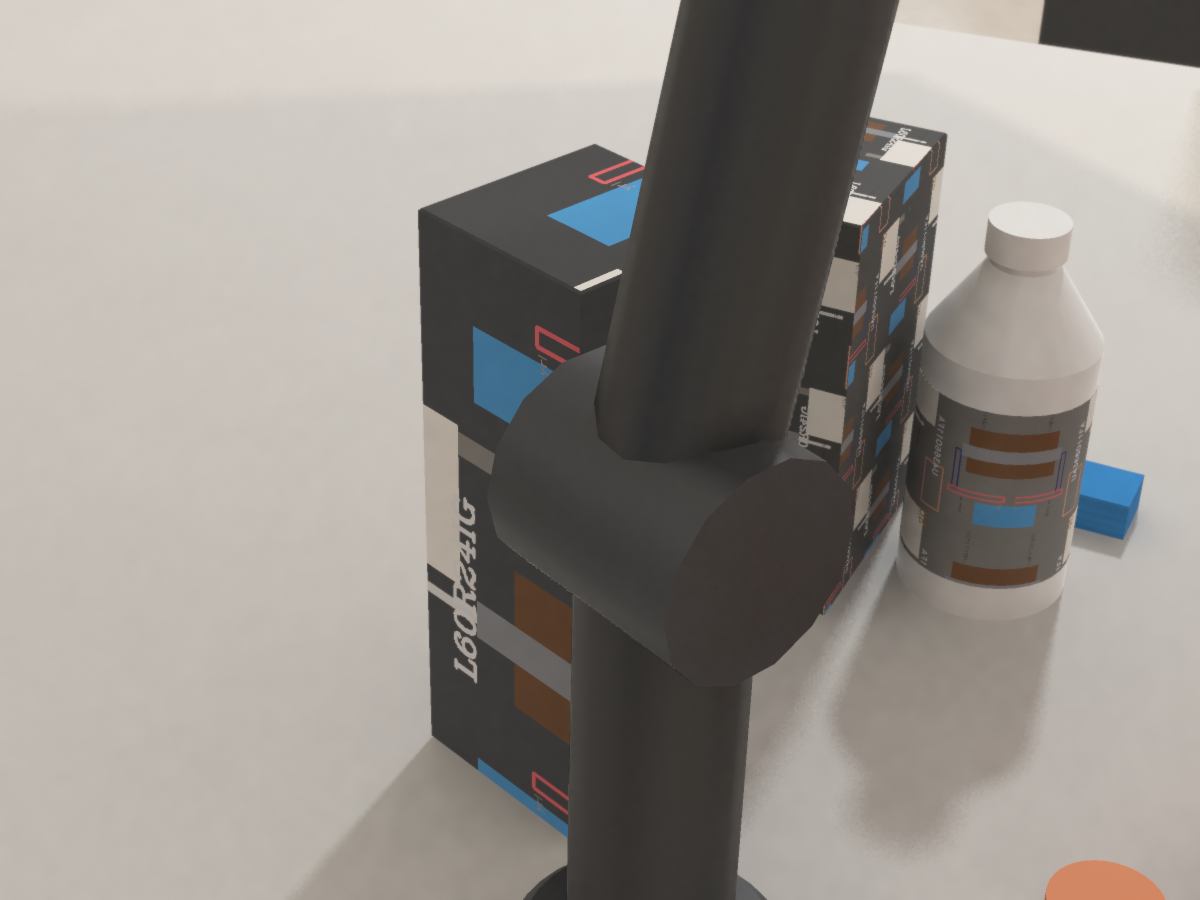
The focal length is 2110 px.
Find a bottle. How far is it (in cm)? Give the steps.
Location: (1001, 426)
Endpoints: (969, 617), (1036, 203)
Apparent size = sqrt((1036 - 969)**2 + (617 - 203)**2) = 419 px
Actual size ~ 16.1 cm
Distance from the camera = focal length * actual size / apparent size = 2110 * 16.1 / 419 = 81.1 cm
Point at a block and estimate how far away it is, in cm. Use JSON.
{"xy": [1108, 499], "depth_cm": 85.4}
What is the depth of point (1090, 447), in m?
0.918
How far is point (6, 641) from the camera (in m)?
0.786
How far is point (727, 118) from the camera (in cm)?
47.4
